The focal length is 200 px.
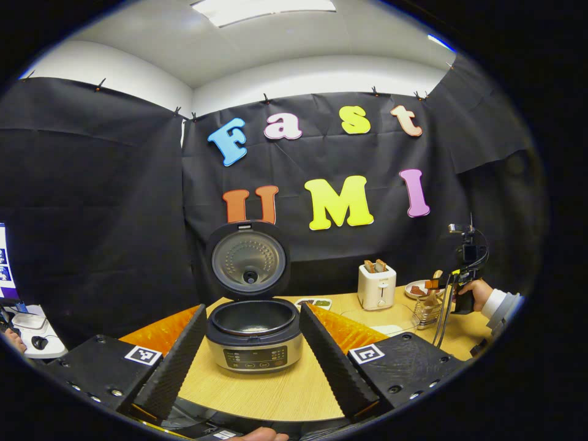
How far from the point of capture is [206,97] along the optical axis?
1.880 m

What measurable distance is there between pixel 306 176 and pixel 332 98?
2.388ft

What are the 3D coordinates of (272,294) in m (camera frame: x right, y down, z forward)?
(-0.052, 0.228, 0.492)

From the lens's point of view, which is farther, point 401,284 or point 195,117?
point 195,117

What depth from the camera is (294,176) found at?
1076mm

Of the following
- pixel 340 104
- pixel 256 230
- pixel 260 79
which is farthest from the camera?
pixel 260 79

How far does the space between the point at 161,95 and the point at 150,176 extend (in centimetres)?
170.0

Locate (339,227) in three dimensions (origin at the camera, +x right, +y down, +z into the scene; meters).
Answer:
(0.241, 0.042, 1.022)

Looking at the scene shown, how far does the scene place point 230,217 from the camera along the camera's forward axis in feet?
3.458

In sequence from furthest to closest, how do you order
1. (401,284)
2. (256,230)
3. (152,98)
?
1. (152,98)
2. (401,284)
3. (256,230)

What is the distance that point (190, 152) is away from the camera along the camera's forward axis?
1.107 m

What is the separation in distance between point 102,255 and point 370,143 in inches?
62.61

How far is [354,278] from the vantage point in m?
0.972

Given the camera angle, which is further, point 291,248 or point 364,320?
point 291,248

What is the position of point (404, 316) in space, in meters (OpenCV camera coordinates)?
(0.400, 0.362, 0.513)

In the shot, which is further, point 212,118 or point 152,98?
point 152,98

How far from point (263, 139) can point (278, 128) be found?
13.7cm

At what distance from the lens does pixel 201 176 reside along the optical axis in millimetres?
1085

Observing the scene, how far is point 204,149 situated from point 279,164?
0.534 meters

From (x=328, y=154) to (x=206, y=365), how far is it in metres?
1.208

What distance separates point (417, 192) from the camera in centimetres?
97.7

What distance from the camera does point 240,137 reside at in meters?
1.118

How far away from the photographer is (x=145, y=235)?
773 mm
